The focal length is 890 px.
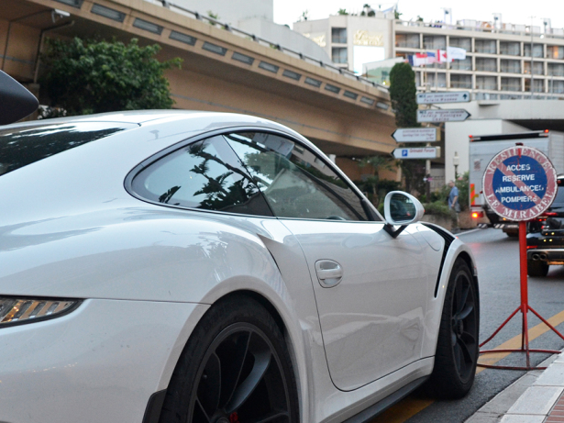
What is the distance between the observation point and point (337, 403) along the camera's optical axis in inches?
128

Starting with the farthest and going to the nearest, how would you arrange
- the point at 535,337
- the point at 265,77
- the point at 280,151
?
the point at 265,77, the point at 535,337, the point at 280,151

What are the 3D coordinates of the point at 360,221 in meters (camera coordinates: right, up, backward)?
(0.35, -0.05, -3.90)

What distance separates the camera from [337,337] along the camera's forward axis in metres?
3.22

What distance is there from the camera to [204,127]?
3.16 metres

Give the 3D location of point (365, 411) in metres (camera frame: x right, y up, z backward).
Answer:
(0.34, -0.81, -3.56)

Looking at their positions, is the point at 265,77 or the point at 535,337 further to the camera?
the point at 265,77

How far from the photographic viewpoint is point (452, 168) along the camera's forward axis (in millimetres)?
72536

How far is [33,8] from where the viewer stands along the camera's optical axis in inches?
869

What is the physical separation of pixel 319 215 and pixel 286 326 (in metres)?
0.89

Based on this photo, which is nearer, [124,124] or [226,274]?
[226,274]

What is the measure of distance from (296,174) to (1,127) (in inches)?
46.0

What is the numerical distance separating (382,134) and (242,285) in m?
44.6

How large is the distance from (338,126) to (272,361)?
38.8 m

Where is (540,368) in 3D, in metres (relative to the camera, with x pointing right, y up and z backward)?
(1.68, -1.02, -5.73)

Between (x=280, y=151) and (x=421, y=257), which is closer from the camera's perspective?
(x=280, y=151)

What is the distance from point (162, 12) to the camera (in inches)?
1034

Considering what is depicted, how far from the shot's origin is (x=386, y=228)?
403cm

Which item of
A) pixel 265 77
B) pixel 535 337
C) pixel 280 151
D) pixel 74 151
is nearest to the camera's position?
pixel 74 151

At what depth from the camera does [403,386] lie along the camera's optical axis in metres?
4.04

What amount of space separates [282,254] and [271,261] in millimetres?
123

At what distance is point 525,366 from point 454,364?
4.24 ft

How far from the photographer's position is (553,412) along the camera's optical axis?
442 cm
